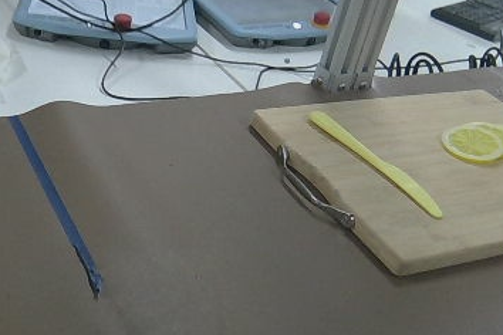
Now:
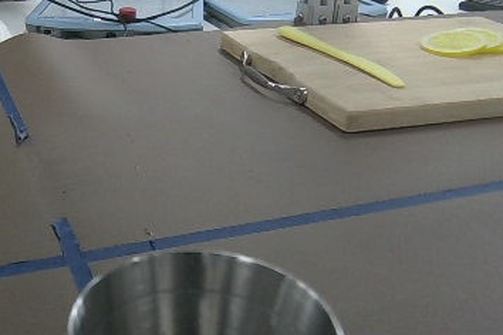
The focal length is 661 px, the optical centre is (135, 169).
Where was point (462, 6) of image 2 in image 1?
[435, 17]
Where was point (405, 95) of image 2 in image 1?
[446, 232]
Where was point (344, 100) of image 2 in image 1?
[394, 240]
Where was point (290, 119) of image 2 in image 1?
[341, 253]
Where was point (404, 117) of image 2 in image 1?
[447, 261]
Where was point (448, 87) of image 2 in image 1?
[480, 218]
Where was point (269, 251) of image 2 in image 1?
out of view
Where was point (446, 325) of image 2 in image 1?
out of view
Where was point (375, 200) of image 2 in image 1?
out of view
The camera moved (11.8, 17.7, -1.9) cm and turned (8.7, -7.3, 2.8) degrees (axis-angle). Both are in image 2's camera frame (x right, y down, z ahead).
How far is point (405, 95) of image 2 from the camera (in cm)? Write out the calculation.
In image 1: (446, 232)
Lens distortion: small
Corrected for the turn = (446, 232) rotated by (-8.7, 7.3, -2.8) degrees = (572, 325)
Disparity in y = 325 - 95 = 230 px
Pixels from centre = 325 - 169 = 156 px
Depth = (focal length * move down - pixels from centre * move ahead) / disparity = (661 * 17.7 - 156 * (-1.9)) / 230 = (11699.7 - (-296.4)) / 230 = 11996.1 / 230 = 52.2 cm
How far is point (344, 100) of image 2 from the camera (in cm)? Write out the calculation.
In image 1: (394, 240)
Lens distortion: small
Corrected for the turn = (394, 240) rotated by (-8.7, 7.3, -2.8) degrees = (512, 336)
Disparity in y = 336 - 100 = 236 px
Pixels from centre = 336 - 169 = 167 px
Depth = (focal length * move down - pixels from centre * move ahead) / disparity = (661 * 17.7 - 167 * (-1.9)) / 236 = (11699.7 - (-317.3)) / 236 = 12017 / 236 = 50.9 cm
